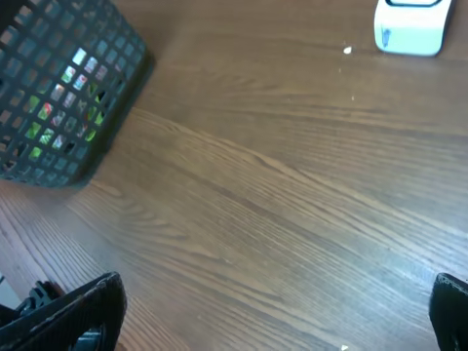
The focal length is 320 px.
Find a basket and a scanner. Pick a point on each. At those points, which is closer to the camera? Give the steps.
Basket: pixel (46, 88), depth ~ 51.0 cm
Scanner: pixel (410, 23), depth ~ 40.6 cm
Comparison: 40.6 < 51.0
Answer: scanner
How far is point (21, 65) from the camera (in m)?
0.472
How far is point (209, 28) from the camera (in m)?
0.663
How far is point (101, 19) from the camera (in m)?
0.553
